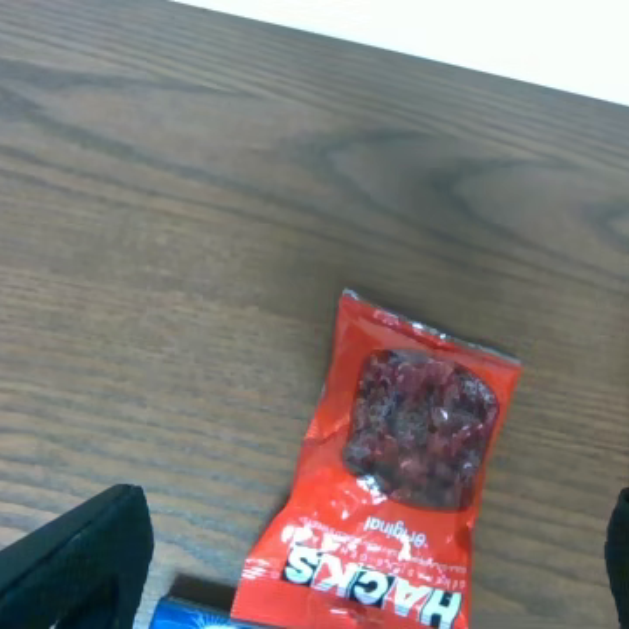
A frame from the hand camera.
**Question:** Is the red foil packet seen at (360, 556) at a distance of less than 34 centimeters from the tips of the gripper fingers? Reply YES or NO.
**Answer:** YES

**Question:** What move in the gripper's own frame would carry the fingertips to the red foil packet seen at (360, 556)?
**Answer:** 0.7 centimeters to the left, 15.1 centimeters down and 12.2 centimeters forward

